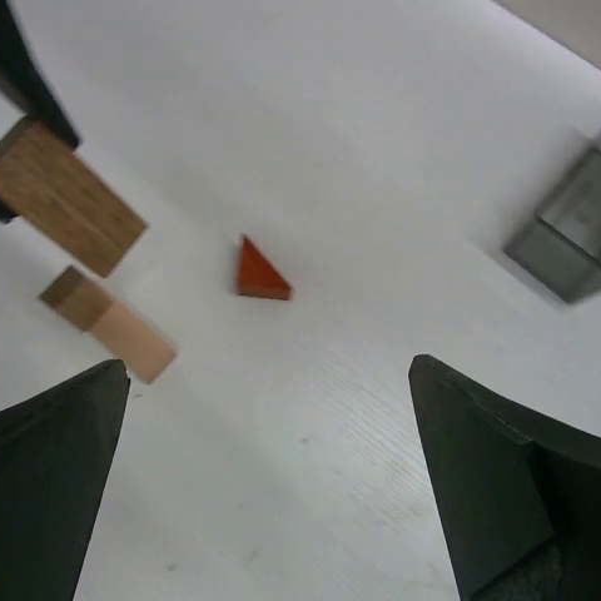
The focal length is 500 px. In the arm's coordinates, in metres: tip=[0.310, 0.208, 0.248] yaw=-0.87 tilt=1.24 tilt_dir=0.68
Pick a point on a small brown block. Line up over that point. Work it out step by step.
Small brown block: pixel (74, 299)
Where the gripper would land: (264, 441)
Offset right in the picture ≈ -0.123 m
Offset up in the picture ≈ 0.083 m
Picture right, in the arm's axes = (cos(yaw), sin(yaw)) = (cos(-0.87), sin(-0.87)) = (0.645, -0.764)
Picture up, in the arm's axes = (-sin(yaw), cos(yaw)) = (0.764, 0.645)
Move = offset right × picture right + offset up × picture up = -0.123 × (0.645, -0.764) + 0.083 × (0.764, 0.645) = (-0.016, 0.148) m
Target = tip + move = (0.310, 0.208) + (-0.016, 0.148) = (0.294, 0.356) m
Length of the move = √((-0.016)² + 0.148²) = 0.149 m
Lined up before moving (within 0.02 m)? 0.149 ≥ 0.02, so no
